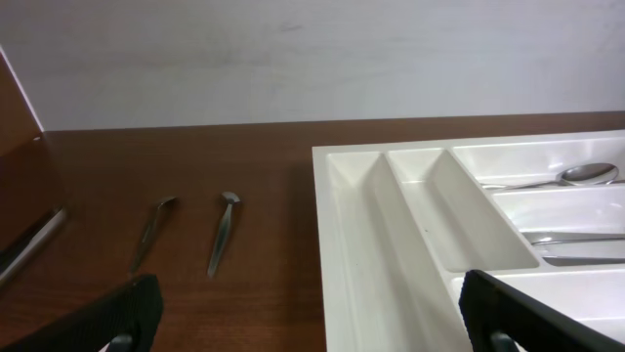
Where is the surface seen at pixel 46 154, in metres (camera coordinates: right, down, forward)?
(-0.472, -0.040, 0.553)

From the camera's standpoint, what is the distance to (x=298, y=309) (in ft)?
0.91

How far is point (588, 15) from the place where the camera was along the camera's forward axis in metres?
0.53

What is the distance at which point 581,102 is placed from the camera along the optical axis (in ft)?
1.97

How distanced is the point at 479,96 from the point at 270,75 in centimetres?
39.8

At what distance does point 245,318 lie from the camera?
10.69 inches

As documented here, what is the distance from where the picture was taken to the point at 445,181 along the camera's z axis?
40.1cm

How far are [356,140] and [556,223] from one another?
0.30 meters

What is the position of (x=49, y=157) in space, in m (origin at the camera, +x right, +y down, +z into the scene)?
(-0.454, -0.032, 0.538)

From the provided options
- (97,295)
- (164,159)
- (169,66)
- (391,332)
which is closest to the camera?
(391,332)

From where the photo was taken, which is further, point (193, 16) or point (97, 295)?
point (193, 16)

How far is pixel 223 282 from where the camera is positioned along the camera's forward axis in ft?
1.00

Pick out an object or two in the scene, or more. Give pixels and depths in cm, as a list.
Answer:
- spoon [586,174]: 39.9 cm

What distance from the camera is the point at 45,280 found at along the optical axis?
31.4cm

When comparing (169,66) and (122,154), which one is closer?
(122,154)

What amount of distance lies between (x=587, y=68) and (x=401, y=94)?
1.099 feet

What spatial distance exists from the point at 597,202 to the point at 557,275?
7.53 inches

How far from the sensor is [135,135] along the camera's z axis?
60.2 centimetres
